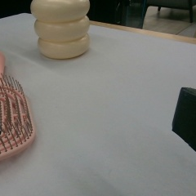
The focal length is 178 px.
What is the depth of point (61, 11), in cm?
27.5
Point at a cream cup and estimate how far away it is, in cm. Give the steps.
Position in the image: (64, 28)
Endpoints: (34, 29), (87, 29)
Apparent size = 87 - 34 = 53 px
Actual size ≈ 9.4 cm
Distance from the camera = focal length · actual size / apparent size = 178 · 9.4 / 53 = 31.6 cm
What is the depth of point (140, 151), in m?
0.160
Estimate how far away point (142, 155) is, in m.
0.157
